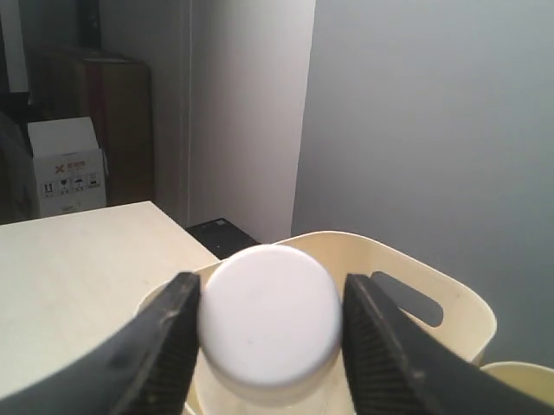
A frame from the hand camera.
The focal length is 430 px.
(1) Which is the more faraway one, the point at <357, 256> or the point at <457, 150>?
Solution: point at <457, 150>
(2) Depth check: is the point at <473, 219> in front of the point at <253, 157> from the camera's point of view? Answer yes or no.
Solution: yes
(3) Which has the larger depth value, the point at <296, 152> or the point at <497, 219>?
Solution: point at <296, 152>
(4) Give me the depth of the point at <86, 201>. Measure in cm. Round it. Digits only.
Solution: 156
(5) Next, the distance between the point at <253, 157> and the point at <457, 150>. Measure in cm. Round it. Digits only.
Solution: 69
